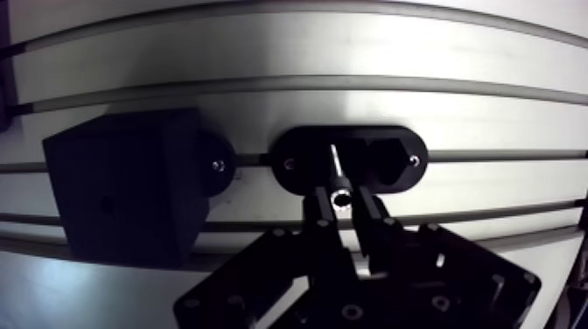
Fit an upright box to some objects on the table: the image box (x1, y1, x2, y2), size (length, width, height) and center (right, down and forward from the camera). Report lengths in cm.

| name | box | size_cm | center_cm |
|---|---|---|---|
| black plastic box | [43, 109, 209, 267] | [7.7, 7.6, 7.0] | [-9.4, 0.8, 18.6] |

